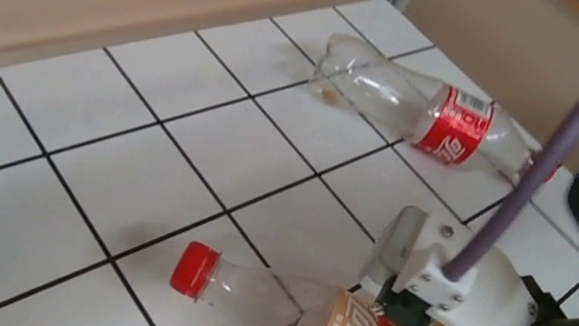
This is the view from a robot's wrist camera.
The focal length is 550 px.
Find the true width of the cap @ column 196, row 265. Give it in cm. Round it.
Answer:
The true width of the cap @ column 196, row 265 is 2 cm.
What's the overall length of the cap @ column 196, row 265? Give it in cm. Round it.
Answer:
The estimated length of the cap @ column 196, row 265 is 3 cm.
From where this photo was taken, how far away is the cap @ column 196, row 265? Give it in cm. Round it.
Answer:
In camera coordinates, the cap @ column 196, row 265 has a depth of 30 cm.
